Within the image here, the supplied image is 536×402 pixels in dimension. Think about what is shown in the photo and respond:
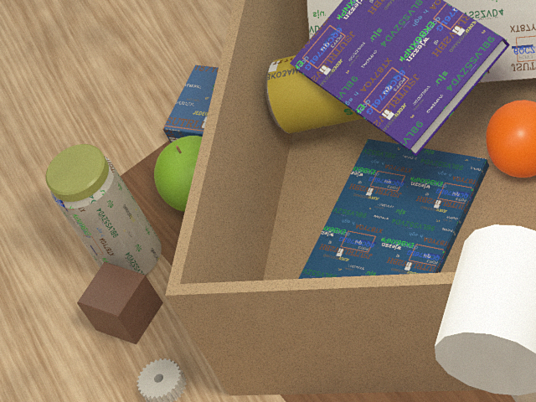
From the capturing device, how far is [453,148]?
1.960 m

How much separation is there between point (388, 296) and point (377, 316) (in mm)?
35

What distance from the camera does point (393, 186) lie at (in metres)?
1.942

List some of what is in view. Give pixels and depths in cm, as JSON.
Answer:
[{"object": "block", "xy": [120, 302], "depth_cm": 191.7}, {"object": "jar", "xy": [102, 209], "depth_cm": 190.4}]

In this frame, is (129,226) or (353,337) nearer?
(353,337)

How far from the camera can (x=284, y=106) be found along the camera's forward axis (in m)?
1.934

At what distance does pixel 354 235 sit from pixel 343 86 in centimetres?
15.0

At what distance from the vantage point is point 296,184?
6.556 ft

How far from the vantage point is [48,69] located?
222.0 cm

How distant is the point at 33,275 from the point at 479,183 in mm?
469

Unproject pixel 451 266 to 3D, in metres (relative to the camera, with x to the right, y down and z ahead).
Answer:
(0.172, 0.062, 1.876)

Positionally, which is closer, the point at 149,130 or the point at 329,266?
the point at 329,266

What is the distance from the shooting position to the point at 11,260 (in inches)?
81.32

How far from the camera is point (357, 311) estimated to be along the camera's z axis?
1716 millimetres

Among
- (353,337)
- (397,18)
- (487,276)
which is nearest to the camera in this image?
(487,276)

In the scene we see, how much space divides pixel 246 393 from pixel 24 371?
0.245m

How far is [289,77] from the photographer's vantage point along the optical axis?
1931 mm

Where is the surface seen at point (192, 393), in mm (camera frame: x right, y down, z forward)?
(-71, 181, 1889)
